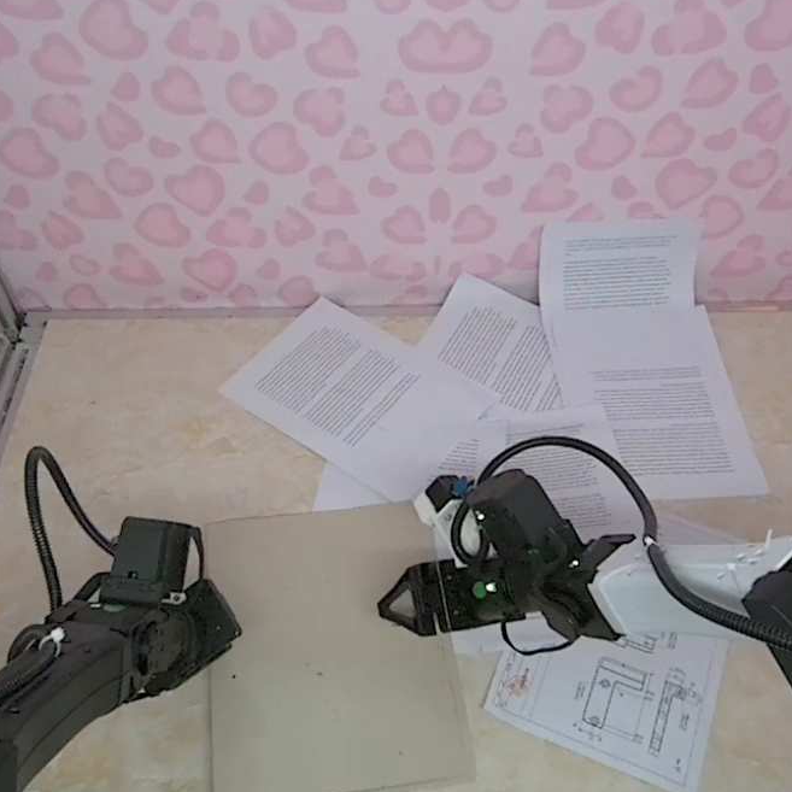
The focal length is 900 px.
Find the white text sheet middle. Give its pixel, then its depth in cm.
(477, 312), 123.4 cm
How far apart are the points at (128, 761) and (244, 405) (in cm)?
43.8
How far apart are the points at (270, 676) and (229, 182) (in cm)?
58.6
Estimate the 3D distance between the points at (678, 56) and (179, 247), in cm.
64.7
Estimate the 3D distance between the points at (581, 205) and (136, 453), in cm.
63.2
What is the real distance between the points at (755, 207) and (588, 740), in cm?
68.8
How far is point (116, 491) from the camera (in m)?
1.06
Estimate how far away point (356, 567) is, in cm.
98.7
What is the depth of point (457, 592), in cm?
84.2
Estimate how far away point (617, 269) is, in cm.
120.8
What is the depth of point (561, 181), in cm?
111.4
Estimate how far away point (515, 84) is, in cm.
102.1
